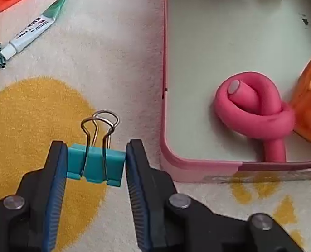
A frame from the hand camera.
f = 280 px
What depth would a depth sensor at the camera report for pixel (249, 42)? I need it in cm.
=> 23.5 cm.
From where this photo was taken, how far away is the teal binder clip near (96, 165)? I need it in cm.
=> 11.7 cm.
Where along the depth axis is pixel (255, 169), counting from the camera? I need it in cm.
=> 14.7 cm.
Would you say pixel (210, 79) sits under 50 cm away from the camera? True or false?
=> True.
How far from the camera would you say pixel (248, 126) is? I need it in cm.
=> 18.3 cm.
what is distance of pixel (248, 85) to the camera
I need it in cm.
=> 19.7 cm.
